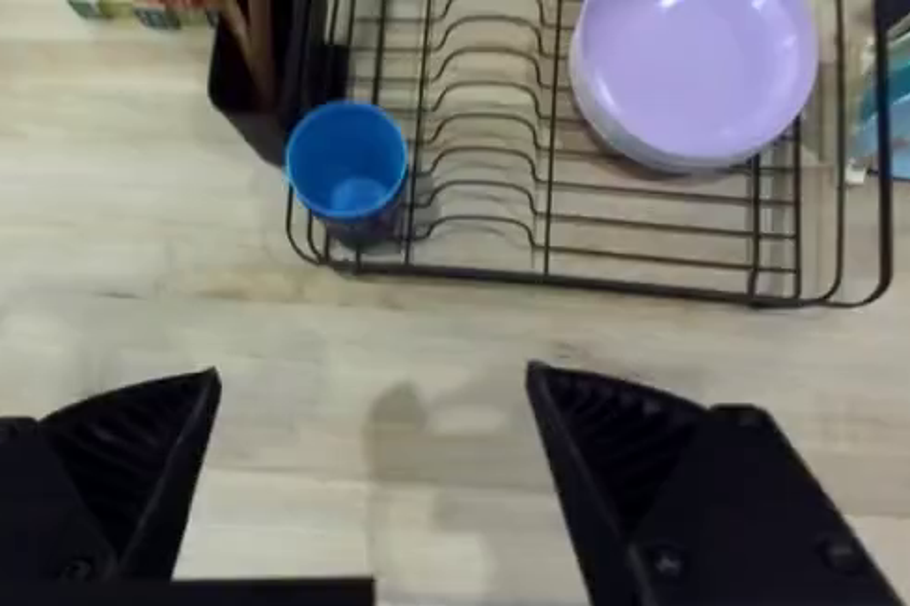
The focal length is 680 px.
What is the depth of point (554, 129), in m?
0.57
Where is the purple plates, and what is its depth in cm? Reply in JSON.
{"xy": [692, 75], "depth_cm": 52.9}
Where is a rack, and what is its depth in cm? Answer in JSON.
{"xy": [601, 178], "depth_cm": 56.0}
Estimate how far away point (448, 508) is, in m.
0.53
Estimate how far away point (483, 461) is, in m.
0.53
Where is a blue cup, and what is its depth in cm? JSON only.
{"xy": [349, 168], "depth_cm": 50.9}
